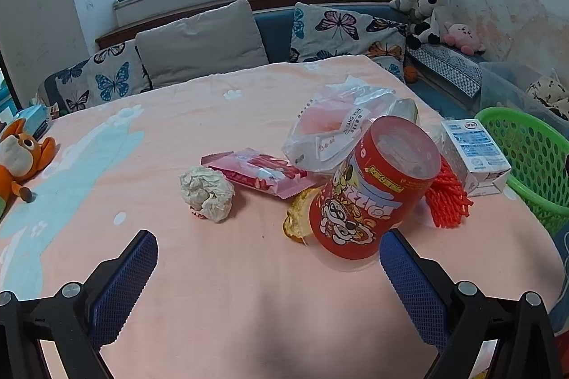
Operator: If the upturned red snack cup and the pink wrapper swapped places, would the upturned red snack cup look smaller to the camera afterward?
Robot: yes
Operator: To carry the pink wrapper over to the upturned red snack cup, should the arm head toward the right side of the frame?
Robot: yes
Operator: Where would you grab the milk carton at 476,154, its right or left side, to pull it out toward the nearest side edge of the image?
Robot: right
Operator: If the crumpled paper ball is handed over to where the upturned red snack cup sits, which way does it travel in the image, left or right?
Robot: right
Operator: Would a camera move just long enough to touch the upturned red snack cup be too short to touch the crumpled paper ball?
Robot: yes
